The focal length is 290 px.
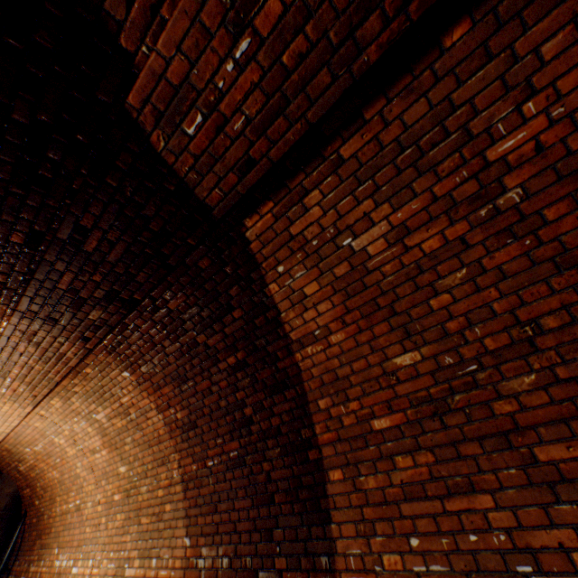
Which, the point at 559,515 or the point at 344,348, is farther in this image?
the point at 344,348

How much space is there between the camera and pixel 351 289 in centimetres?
228

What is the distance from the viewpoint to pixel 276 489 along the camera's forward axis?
9.20 feet

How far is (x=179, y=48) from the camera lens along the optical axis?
1.39 metres

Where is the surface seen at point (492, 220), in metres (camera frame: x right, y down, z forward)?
(1.25, -0.42, 1.77)

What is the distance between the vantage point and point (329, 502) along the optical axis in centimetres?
242

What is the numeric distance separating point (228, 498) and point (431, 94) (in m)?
4.02

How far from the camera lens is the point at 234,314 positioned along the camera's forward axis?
2.81 m

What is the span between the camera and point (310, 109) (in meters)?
1.62

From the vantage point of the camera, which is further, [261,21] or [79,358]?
[79,358]

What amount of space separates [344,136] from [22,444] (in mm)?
8793

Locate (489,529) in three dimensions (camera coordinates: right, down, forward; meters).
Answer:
(1.19, 1.43, 1.72)

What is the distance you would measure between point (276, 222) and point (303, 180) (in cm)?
38

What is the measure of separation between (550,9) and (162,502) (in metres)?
5.81

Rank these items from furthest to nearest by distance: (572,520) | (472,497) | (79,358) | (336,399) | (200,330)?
(79,358), (200,330), (336,399), (472,497), (572,520)

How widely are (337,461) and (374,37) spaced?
114 inches

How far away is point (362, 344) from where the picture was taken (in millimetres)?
2342

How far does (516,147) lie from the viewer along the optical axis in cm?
162

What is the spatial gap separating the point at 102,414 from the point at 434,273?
518 cm

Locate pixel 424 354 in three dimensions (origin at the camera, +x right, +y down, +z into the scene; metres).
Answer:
(0.98, 0.48, 2.10)

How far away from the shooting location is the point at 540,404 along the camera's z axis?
1.71 m

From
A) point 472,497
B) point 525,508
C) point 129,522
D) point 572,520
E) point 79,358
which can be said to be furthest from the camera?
point 129,522

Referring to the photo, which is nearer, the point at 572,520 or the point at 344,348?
the point at 572,520
